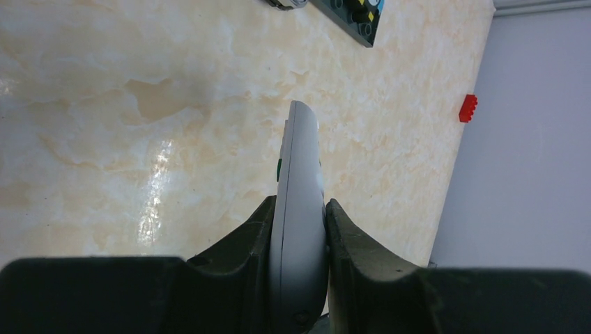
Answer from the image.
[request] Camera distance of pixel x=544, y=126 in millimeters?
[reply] 730 mm
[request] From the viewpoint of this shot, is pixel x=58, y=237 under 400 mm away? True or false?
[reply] True
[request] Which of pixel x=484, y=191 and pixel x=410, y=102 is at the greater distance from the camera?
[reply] Pixel x=484, y=191
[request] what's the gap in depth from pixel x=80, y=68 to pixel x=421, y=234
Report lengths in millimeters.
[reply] 534 mm
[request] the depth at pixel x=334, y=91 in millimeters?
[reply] 354 mm
